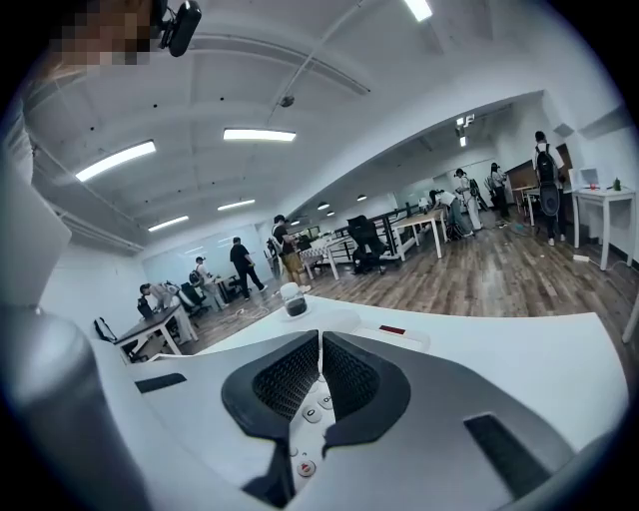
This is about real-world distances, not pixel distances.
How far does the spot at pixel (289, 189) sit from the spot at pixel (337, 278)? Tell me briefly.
Roughly 3.45m.
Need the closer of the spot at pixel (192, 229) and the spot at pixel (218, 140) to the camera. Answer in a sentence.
It's the spot at pixel (218, 140).
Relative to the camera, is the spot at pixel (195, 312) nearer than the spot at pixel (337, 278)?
No
